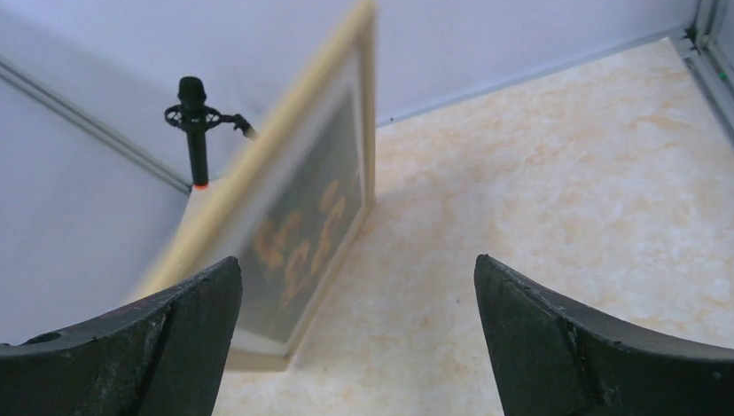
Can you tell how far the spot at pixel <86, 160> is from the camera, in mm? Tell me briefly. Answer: It's about 892 mm away.
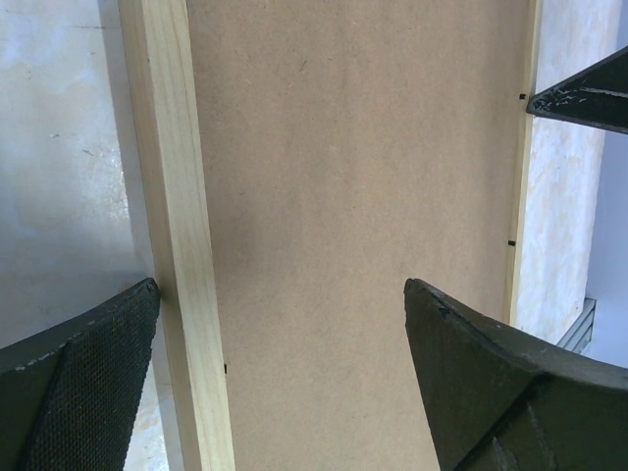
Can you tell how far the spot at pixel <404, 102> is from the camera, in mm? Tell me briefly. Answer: It's about 236 mm away.
